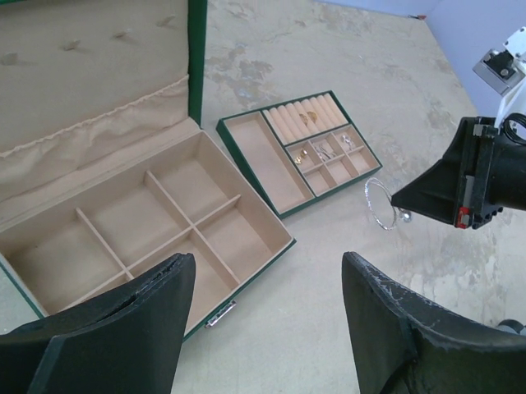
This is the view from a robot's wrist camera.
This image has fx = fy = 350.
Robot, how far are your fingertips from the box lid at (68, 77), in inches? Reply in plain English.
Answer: The box lid at (68, 77) lies roughly 9.1 in from the fingertips.
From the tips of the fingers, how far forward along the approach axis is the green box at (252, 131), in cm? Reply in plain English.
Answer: The remaining forward travel before the fingers are even with the green box at (252, 131) is 33.3 cm.
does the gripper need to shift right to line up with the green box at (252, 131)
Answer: nope
